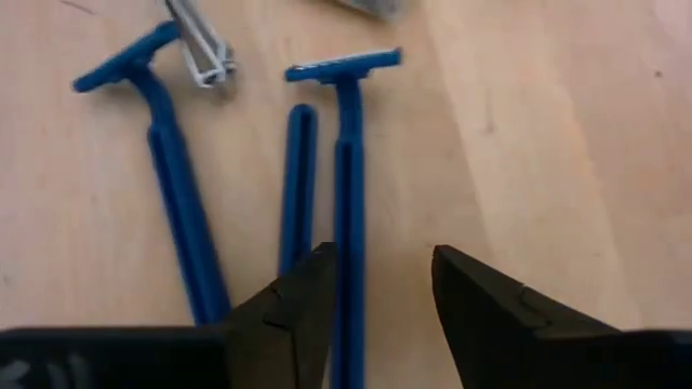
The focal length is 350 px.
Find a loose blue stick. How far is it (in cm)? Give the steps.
Location: (300, 185)
Edge pixels: (283, 189), (313, 191)
Apparent size = sqrt((313 - 283)^2 + (191 - 189)^2) = 30 px
Real size ≈ 1.0 cm
Distance = focal length * real size / apparent size = 350 * 1.0 / 30 = 11.7 cm
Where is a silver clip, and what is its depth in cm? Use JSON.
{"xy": [200, 43], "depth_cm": 12.4}
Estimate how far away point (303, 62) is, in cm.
13.3
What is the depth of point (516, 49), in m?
0.139
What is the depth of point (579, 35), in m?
0.142
